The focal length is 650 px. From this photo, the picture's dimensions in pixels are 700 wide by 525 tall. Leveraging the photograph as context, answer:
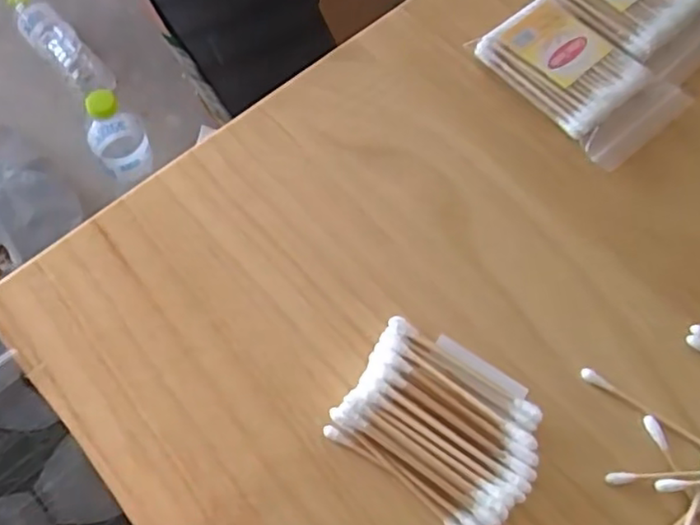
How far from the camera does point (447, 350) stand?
0.896 feet

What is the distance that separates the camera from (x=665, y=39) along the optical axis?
334 mm

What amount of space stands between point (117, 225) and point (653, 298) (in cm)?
24.2

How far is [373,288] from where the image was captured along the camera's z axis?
0.949 ft

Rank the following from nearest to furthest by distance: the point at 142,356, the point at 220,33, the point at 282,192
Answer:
the point at 142,356, the point at 282,192, the point at 220,33

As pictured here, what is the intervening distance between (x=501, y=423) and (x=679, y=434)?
78mm

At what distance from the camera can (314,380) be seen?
269 mm

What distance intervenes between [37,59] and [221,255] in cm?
82.1

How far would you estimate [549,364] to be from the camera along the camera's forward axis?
27.6 centimetres

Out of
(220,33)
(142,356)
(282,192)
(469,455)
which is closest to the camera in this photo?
(469,455)

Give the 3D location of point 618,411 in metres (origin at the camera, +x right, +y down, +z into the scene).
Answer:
(0.111, 0.062, 0.270)

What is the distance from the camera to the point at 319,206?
11.96 inches

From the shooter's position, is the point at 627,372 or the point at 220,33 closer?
the point at 627,372

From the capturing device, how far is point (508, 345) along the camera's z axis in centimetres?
27.9

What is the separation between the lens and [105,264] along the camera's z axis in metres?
0.285

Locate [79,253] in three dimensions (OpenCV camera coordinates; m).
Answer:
(-0.121, -0.004, 0.285)

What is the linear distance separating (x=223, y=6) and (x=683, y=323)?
0.821 metres

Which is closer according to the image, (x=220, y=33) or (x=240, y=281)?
(x=240, y=281)

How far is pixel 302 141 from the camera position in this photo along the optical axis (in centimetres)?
31.6

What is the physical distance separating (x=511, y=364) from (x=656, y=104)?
0.502ft

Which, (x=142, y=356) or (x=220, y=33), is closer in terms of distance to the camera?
(x=142, y=356)

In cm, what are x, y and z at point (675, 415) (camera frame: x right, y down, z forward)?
(13.5, 6.3, 27.1)

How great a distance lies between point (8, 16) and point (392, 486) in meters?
0.973
